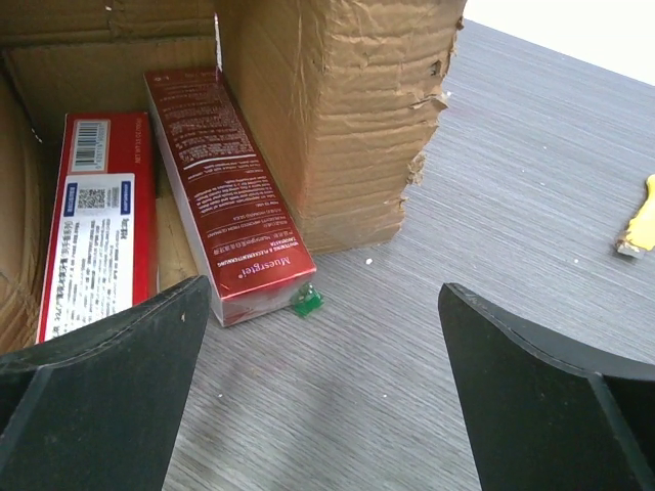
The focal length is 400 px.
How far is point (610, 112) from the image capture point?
1.603 ft

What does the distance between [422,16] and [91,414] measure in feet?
0.588

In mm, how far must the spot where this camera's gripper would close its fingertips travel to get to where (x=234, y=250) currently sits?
90

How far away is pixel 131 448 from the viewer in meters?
0.094

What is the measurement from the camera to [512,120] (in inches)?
17.45

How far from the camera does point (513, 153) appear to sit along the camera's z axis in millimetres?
404

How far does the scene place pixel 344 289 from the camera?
0.899 feet

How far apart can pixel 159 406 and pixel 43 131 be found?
0.936ft

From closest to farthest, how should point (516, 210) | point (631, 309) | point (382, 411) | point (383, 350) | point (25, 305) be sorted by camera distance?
point (25, 305) < point (382, 411) < point (383, 350) < point (631, 309) < point (516, 210)

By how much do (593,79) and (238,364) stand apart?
594mm

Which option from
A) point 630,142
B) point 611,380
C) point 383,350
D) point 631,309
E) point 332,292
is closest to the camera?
point 611,380

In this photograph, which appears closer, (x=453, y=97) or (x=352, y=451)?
(x=352, y=451)

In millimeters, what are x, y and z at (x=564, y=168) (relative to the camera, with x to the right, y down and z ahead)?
(237, -77, 400)

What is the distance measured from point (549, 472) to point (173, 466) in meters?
0.180

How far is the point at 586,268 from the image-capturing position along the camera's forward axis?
317 mm

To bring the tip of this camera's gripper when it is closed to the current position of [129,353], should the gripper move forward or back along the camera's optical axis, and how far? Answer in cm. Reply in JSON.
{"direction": "back", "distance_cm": 5.6}

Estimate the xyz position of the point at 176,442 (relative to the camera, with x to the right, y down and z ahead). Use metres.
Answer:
(-0.078, 0.101, 0.203)

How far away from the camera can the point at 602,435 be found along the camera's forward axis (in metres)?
0.062

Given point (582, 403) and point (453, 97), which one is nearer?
point (582, 403)

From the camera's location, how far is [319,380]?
0.764 ft

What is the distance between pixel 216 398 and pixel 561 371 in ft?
0.623

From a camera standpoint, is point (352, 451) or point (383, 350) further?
point (383, 350)

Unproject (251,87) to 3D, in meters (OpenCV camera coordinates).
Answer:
(-0.051, -0.103, 0.260)

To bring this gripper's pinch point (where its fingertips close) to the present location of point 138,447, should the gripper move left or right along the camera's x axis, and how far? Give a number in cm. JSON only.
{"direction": "left", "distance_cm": 4.4}

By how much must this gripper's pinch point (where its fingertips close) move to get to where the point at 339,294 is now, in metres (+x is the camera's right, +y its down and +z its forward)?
(0.010, 0.015, 0.122)

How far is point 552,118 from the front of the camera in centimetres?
45.8

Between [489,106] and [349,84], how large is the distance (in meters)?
0.338
